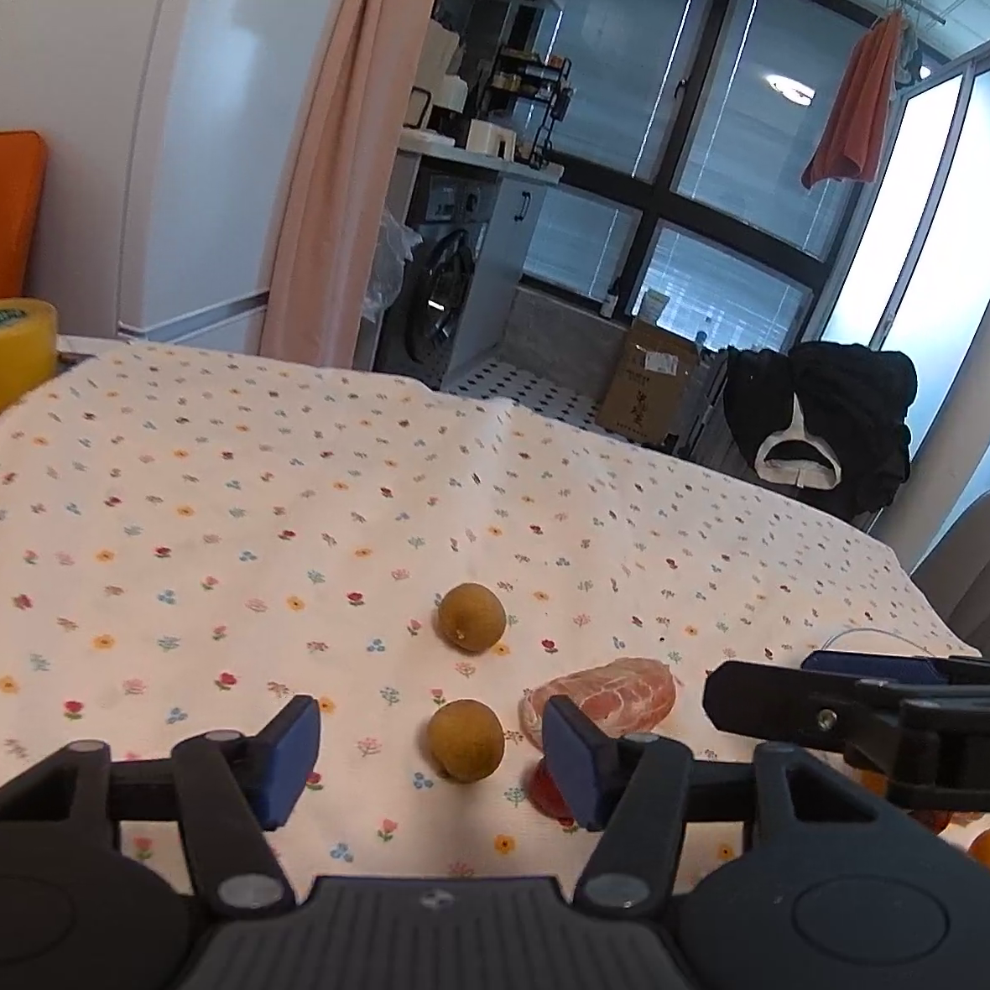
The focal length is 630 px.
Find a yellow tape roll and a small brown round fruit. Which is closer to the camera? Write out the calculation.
Yellow tape roll: at (0, 350), depth ~ 28.5 cm
Small brown round fruit: at (466, 740), depth ~ 19.7 cm
Compare the depths: 19.7 < 28.5
Closer to the camera: small brown round fruit
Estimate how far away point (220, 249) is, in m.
0.851
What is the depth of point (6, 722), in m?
0.161
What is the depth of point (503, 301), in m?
2.449
